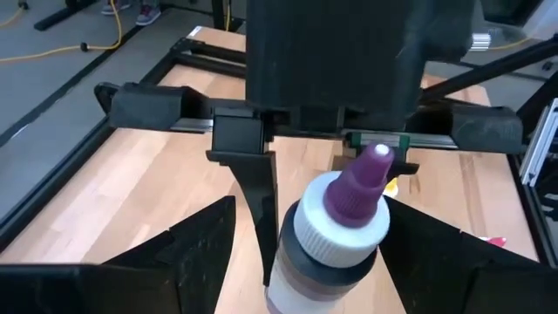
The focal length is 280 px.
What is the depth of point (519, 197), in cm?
48.2
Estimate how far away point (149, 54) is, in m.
2.16
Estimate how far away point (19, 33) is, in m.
2.20
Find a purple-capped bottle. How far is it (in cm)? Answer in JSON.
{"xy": [336, 222], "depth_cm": 8.1}
